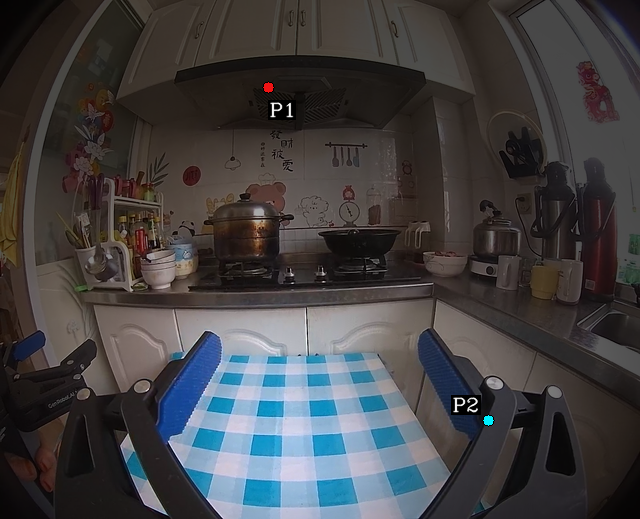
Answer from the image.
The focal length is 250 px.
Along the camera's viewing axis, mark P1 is 719 mm out.
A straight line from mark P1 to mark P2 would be 995 mm long.
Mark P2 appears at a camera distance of 51 mm.
